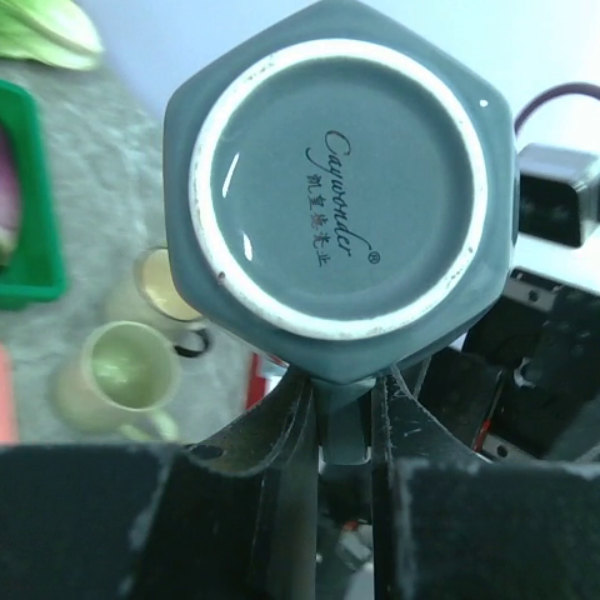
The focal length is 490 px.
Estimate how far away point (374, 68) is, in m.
0.091
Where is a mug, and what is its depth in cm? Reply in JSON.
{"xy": [120, 380], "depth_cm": 51.2}
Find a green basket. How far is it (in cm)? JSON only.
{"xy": [31, 278], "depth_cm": 47.1}
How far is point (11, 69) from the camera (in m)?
0.579
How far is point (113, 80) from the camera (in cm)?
70.2
